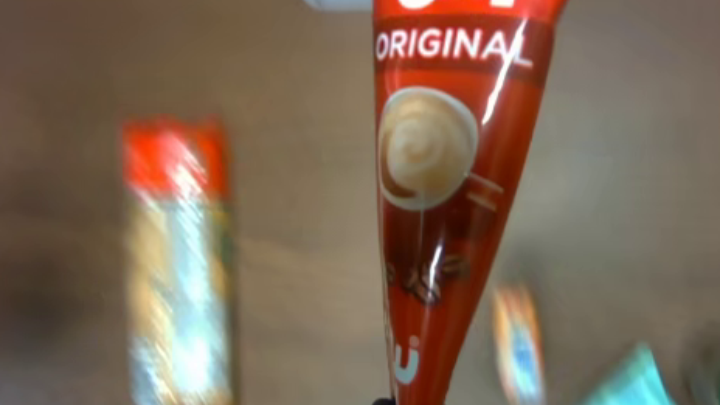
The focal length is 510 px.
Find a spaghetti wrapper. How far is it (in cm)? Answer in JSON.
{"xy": [174, 151], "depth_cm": 40.8}
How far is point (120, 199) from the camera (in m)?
0.452
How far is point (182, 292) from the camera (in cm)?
40.7
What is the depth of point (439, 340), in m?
0.073
